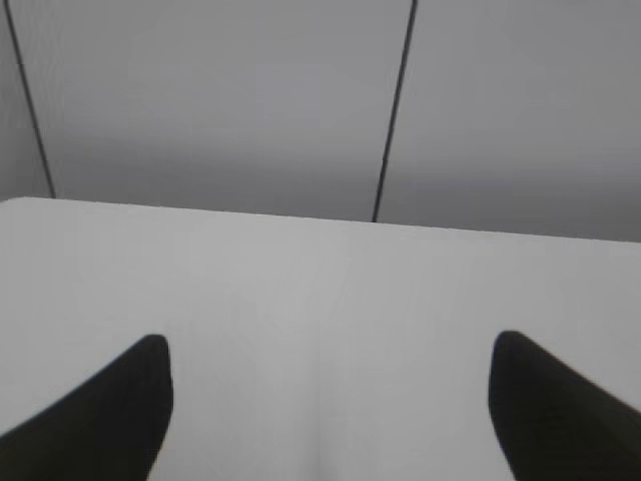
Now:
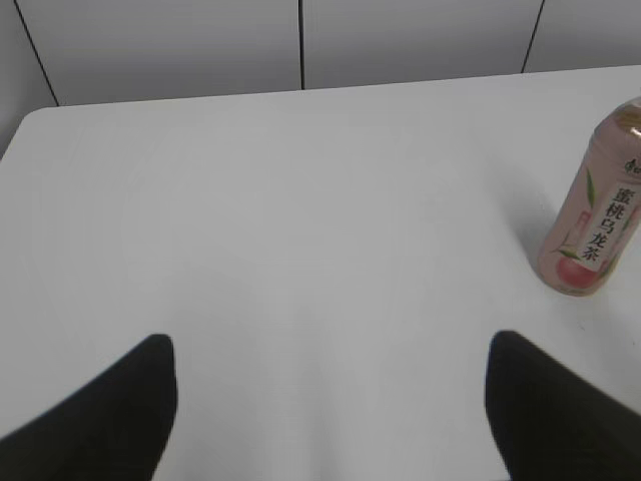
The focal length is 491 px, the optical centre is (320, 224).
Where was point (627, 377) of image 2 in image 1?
out of view
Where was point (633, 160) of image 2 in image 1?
out of view
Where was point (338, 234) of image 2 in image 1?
out of view
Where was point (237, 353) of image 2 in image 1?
out of view
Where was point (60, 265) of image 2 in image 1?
out of view
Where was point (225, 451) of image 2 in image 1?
out of view
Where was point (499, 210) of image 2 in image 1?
out of view
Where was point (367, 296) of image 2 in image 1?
out of view
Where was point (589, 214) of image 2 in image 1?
out of view
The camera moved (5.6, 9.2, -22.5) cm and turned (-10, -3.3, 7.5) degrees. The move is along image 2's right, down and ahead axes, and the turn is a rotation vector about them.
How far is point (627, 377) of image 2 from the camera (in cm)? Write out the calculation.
Match in image 1: out of view, so can't triangulate
Estimated depth ≈ 34.0 cm
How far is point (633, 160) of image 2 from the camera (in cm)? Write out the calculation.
Match in image 1: out of view, so can't triangulate
Estimated depth ≈ 30.4 cm
